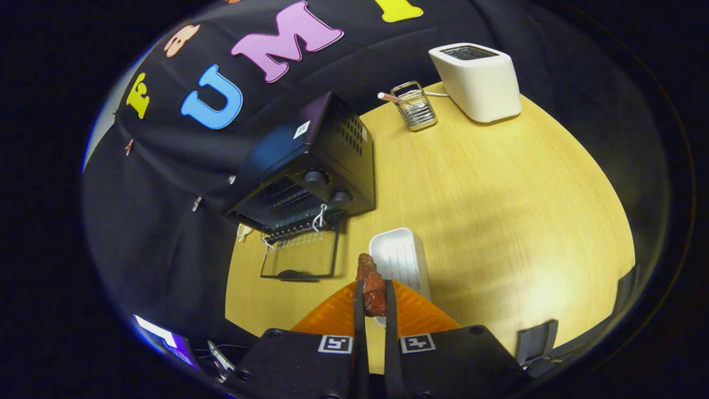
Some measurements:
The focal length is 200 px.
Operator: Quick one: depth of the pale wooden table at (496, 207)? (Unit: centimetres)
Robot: 24.5
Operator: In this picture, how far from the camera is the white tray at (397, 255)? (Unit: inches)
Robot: 10.6
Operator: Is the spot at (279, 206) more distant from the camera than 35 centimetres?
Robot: Yes.
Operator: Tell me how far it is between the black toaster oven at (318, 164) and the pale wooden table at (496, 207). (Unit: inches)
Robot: 10.8
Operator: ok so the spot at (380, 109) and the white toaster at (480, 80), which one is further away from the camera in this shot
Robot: spot at (380, 109)
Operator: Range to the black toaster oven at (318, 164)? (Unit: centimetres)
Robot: 28.0
